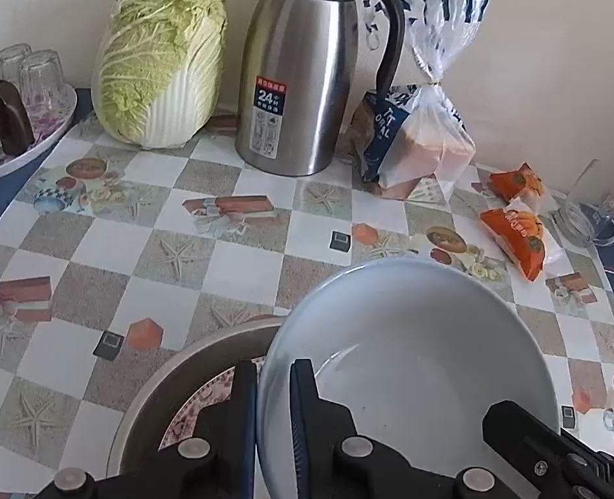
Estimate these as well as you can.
nearer item, pixel (381,342) vs pixel (44,211)	pixel (381,342)
pixel (0,294) depth (from camera)	286 millimeters
pixel (235,223) vs pixel (386,465) depth delta	327 millimeters
distance from camera to pixel (36,294)	297 millimeters
dist pixel (0,294) to pixel (235,223)	248 millimeters
estimated depth of pixel (22,148)	390 millimeters
